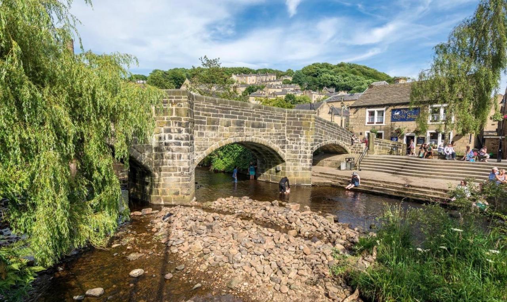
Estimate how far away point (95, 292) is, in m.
5.301
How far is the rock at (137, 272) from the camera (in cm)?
598.4
